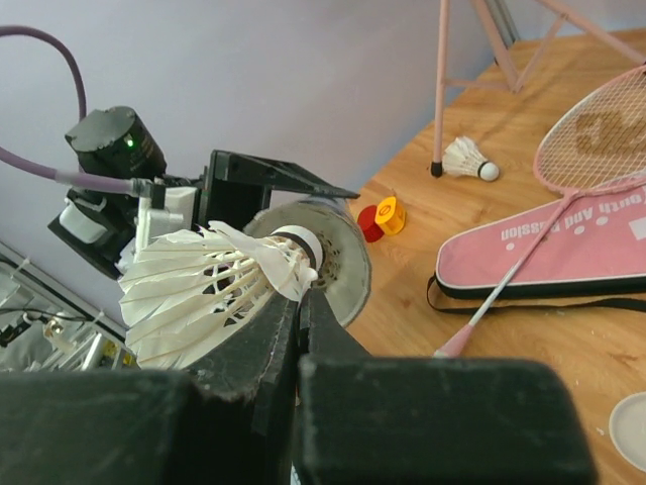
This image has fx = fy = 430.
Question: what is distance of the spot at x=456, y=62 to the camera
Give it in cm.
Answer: Depth: 91.7 centimeters.

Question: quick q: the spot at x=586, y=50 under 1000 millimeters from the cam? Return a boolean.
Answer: True

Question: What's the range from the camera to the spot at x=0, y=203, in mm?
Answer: I'd estimate 707 millimeters.

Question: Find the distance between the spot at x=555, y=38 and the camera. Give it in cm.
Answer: Roughly 83.1 centimeters from the viewpoint.

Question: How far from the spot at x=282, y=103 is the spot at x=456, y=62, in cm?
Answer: They're about 39.3 centimeters apart.

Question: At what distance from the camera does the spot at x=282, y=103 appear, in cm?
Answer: Depth: 82.1 centimeters.

